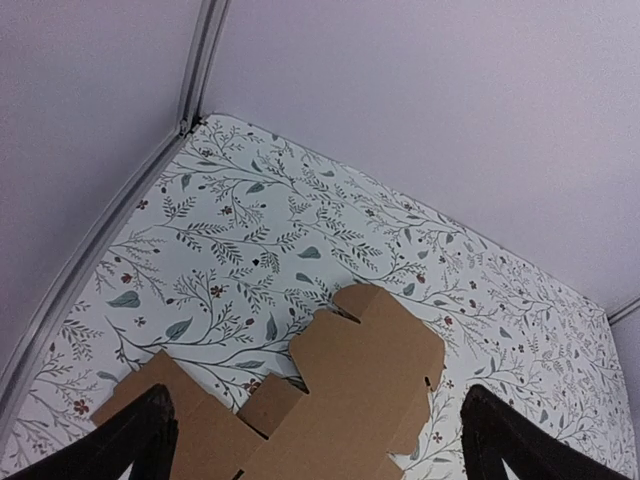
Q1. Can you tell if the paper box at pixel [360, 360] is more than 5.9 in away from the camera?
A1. yes

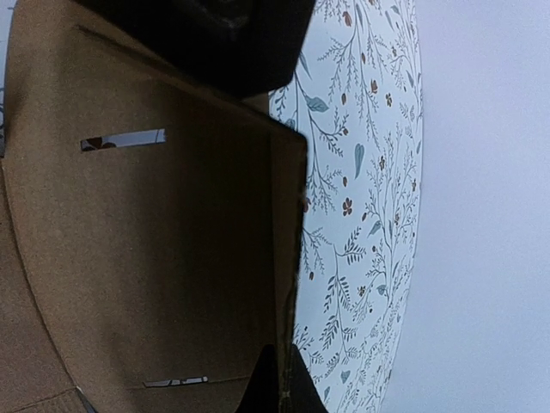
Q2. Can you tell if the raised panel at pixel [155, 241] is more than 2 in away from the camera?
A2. yes

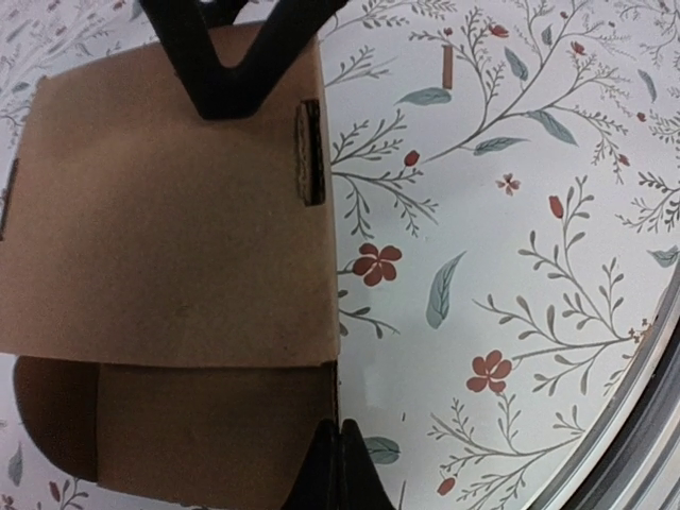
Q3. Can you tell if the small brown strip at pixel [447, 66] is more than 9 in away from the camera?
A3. no

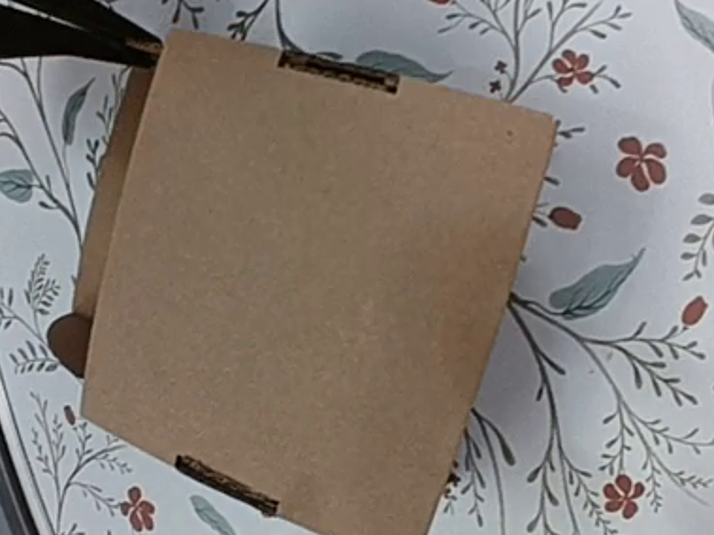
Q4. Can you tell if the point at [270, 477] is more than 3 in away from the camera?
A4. yes

